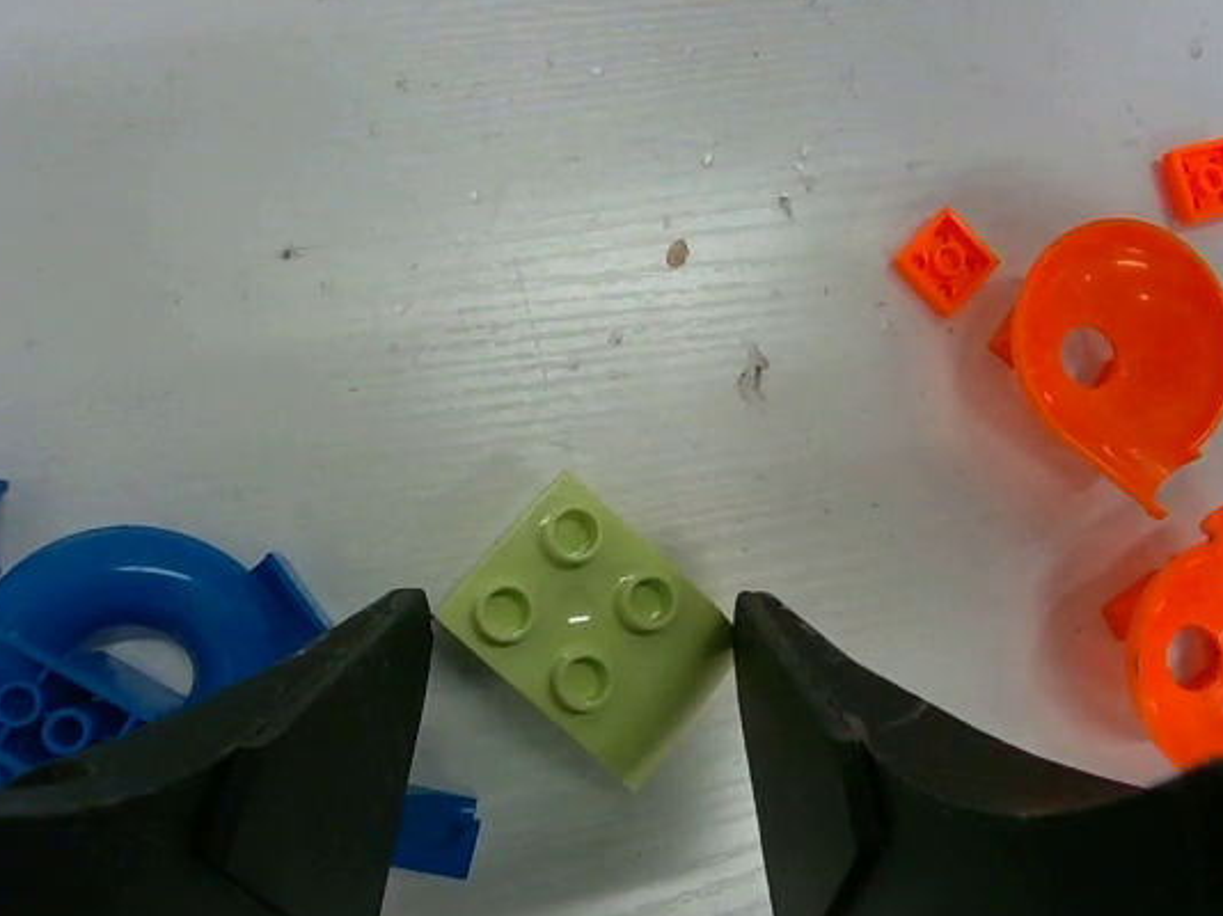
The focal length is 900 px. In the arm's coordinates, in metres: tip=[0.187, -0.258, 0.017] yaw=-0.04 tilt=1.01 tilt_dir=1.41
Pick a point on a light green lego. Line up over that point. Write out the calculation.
Light green lego: at (573, 605)
Spot straight below the gripper: (593, 611)
Offset right in the image ≈ -0.004 m
Offset up in the image ≈ 0.002 m
Image right, in the arm's axes = (cos(yaw), sin(yaw)) = (cos(-0.04), sin(-0.04)) = (0.999, -0.040)
Image up, in the arm's axes = (-sin(yaw), cos(yaw)) = (0.040, 0.999)
Move = offset right * image right + offset up * image up = -0.004 * (0.999, -0.040) + 0.002 * (0.040, 0.999) = (-0.004, 0.002) m
Goal = tip + move = (0.187, -0.258) + (-0.004, 0.002) = (0.183, -0.256) m
Length of the move = sqrt((-0.004)^2 + 0.002^2) = 0.004 m
Lined up before moving (within 0.02 m)? 0.004 < 0.02, so yes
